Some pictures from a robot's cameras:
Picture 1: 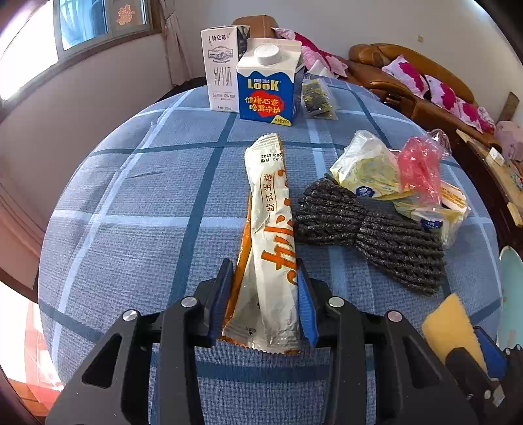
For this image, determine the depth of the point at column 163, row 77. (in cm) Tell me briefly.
About 161.1 cm.
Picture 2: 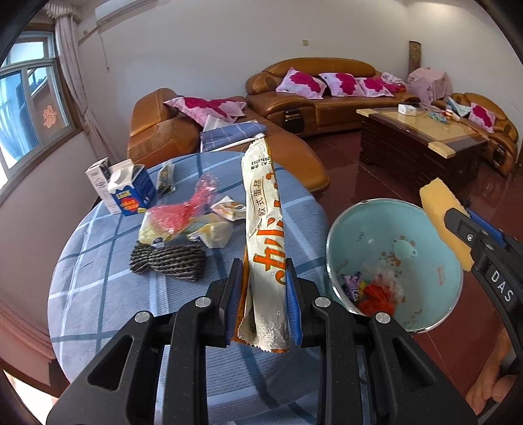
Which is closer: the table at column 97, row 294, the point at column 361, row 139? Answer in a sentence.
Pretty sure it's the table at column 97, row 294.
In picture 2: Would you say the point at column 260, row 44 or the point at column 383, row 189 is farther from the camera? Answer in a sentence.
The point at column 260, row 44 is the more distant one.
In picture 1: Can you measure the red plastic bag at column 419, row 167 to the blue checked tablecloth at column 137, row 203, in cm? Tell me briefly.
23.2 cm
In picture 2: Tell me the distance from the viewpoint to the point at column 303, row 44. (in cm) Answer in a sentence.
I'd estimate 197.6 cm.
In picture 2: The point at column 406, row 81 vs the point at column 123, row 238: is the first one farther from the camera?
Yes
